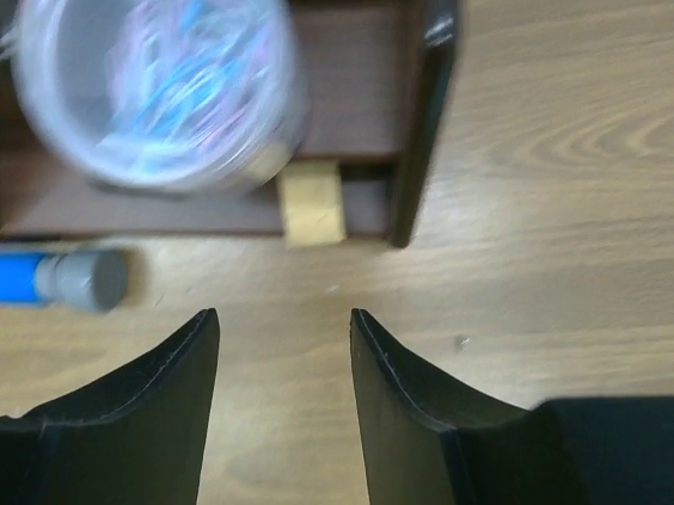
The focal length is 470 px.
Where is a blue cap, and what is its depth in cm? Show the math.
Position in the image: (5, 273)
Edges: (11, 252), (11, 302)
Span in the image = 302 - 252 = 50 px
Physical span ≈ 2.5 cm
Distance = focal length * physical span / span in the image = 470 * 2.5 / 50 = 23.5 cm
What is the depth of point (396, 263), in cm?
23.2
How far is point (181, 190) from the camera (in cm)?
11.0
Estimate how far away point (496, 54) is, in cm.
22.5
